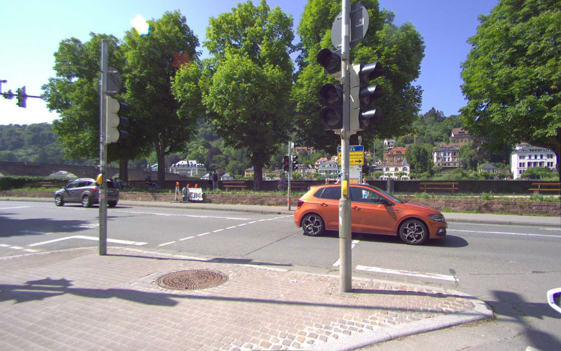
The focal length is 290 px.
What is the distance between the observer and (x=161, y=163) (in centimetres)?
2980

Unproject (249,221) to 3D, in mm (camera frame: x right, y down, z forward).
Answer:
(-1199, 1529, 10499)

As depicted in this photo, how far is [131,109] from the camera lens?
24.7 metres

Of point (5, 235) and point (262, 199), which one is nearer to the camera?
point (5, 235)

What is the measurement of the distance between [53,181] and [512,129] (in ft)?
150

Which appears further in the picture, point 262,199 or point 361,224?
point 262,199

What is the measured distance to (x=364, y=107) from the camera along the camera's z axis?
3.63 m

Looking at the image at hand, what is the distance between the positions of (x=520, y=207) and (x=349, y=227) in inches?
451

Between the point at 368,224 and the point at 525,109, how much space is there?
57.3 feet

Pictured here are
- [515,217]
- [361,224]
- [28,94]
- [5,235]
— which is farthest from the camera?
[28,94]

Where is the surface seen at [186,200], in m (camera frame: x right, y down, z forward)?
(-6.96, 1.57, 20.77)

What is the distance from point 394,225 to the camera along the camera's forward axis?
7.25 m

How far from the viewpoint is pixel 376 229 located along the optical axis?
7.38 meters

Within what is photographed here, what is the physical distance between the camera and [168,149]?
31.2 meters

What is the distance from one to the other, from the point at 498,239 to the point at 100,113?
31.2 ft

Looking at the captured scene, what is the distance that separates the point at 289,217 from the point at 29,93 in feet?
45.1

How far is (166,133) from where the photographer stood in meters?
29.4

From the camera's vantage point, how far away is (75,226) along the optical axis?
366 inches

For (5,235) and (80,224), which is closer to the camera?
(5,235)

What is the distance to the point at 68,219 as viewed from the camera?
10983mm

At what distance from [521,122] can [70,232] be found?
24496mm

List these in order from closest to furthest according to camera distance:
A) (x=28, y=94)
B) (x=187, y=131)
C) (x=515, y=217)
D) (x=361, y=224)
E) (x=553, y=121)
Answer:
(x=361, y=224), (x=515, y=217), (x=28, y=94), (x=553, y=121), (x=187, y=131)

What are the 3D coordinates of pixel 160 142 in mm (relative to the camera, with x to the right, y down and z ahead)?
(-12415, -3429, 29233)
